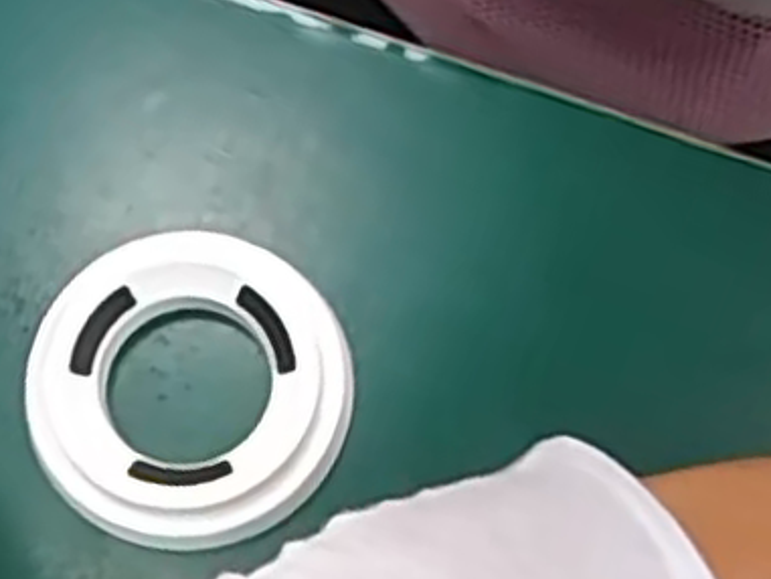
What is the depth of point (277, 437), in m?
0.279
